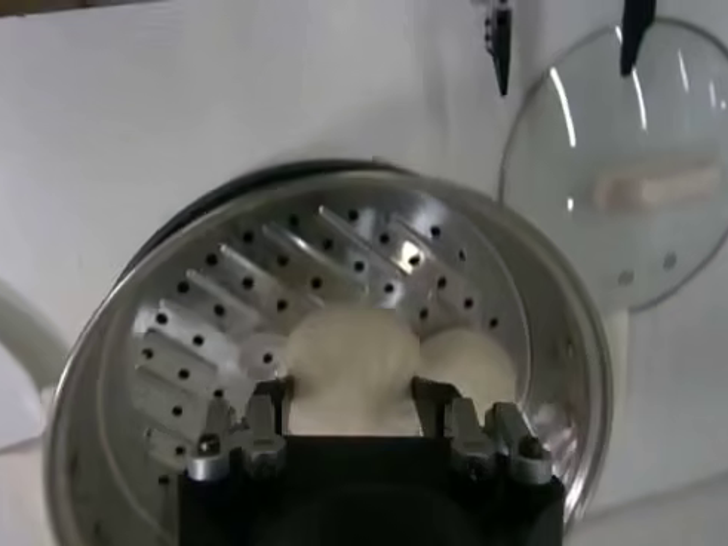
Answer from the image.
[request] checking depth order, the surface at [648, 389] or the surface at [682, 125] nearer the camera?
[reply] Weighing the surface at [648, 389] against the surface at [682, 125] for camera distance, the nearer is the surface at [682, 125].
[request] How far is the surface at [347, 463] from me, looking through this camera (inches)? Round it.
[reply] Judging by eye, the surface at [347, 463] is 6 inches from the camera.
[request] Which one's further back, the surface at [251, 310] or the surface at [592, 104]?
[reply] Comparing how far the surface at [251, 310] and the surface at [592, 104] are from the camera, the farther is the surface at [592, 104].
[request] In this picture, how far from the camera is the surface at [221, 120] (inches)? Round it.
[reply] The distance from the camera to the surface at [221, 120] is 15 inches.
